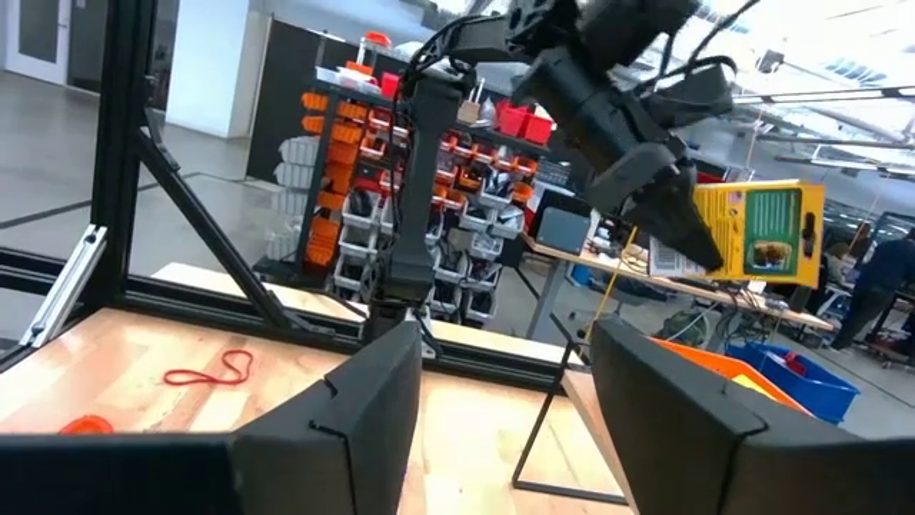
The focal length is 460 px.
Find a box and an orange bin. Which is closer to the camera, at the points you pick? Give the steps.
Box: at (761, 215), depth ≈ 32.8 cm
Orange bin: at (732, 365), depth ≈ 45.2 cm
Compare the depths: 32.8 < 45.2
Answer: box
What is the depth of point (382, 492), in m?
0.073
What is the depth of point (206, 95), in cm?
484.7
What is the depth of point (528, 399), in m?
0.680
